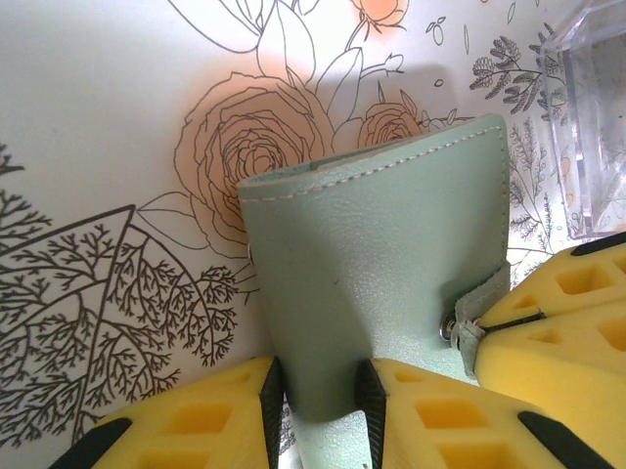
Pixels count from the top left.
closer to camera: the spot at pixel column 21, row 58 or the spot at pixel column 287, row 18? spot at pixel column 21, row 58
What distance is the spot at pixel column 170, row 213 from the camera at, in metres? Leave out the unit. 0.076
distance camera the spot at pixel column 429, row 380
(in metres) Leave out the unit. 0.074
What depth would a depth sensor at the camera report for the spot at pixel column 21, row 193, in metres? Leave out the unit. 0.061
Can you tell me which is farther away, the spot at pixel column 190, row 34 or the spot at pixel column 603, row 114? spot at pixel column 603, row 114
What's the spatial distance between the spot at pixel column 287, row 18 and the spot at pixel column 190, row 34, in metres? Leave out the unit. 0.023
